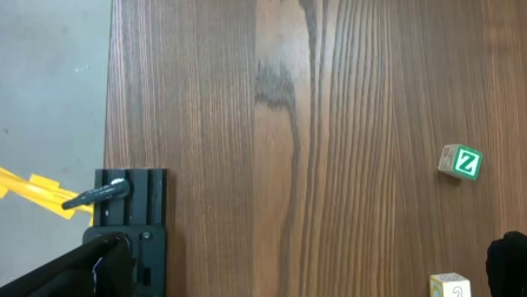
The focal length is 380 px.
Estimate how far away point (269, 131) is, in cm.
39.8
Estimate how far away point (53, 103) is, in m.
0.365
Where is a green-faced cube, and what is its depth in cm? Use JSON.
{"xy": [460, 163], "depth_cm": 39.7}
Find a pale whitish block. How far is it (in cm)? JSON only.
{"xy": [449, 285], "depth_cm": 38.0}
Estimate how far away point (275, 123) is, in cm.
40.0
